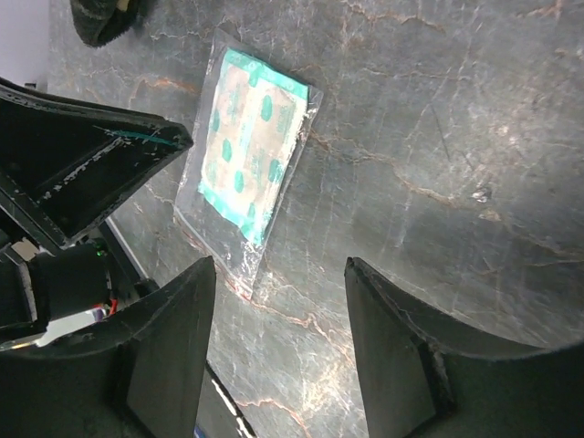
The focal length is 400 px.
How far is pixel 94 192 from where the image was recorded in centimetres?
18.0

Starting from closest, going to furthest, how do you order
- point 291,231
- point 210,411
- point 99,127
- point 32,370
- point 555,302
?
1. point 32,370
2. point 555,302
3. point 99,127
4. point 291,231
5. point 210,411

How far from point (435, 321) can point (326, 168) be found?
10.6 cm

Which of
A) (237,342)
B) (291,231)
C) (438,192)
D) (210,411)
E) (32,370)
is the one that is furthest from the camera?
(210,411)

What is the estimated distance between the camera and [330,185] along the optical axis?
7.13 inches

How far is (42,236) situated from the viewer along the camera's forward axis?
0.166 metres

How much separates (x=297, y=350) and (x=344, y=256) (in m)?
0.067

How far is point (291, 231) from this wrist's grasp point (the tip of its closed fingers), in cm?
5.6

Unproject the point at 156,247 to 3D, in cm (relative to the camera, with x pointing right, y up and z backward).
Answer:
(-11.0, -2.3, -31.8)

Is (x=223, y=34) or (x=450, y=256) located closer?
(x=450, y=256)

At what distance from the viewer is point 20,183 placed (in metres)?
0.159

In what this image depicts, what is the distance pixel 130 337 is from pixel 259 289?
0.157m

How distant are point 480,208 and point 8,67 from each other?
0.576 metres

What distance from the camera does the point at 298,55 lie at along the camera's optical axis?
18.2 centimetres

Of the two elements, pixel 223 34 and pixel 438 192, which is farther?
pixel 223 34

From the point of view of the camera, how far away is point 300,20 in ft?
0.583

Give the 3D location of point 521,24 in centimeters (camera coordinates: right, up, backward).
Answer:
(6.9, 5.9, -12.0)

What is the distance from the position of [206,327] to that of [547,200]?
0.379 ft

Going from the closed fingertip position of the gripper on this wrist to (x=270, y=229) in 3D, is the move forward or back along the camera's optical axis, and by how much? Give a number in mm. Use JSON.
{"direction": "forward", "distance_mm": 64}

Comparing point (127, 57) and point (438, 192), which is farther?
point (127, 57)

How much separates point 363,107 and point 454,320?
3.96 inches

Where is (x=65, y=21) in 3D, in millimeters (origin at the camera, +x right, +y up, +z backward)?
(-224, 195, -382)

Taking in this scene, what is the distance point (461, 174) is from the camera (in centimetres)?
13.9

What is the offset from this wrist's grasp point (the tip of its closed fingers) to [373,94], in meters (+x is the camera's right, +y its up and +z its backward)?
(0.037, 0.067, -0.009)

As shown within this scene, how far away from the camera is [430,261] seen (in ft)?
0.500

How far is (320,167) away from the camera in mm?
183

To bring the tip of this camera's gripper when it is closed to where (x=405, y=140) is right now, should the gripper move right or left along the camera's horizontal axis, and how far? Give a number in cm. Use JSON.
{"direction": "right", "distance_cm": 4.8}
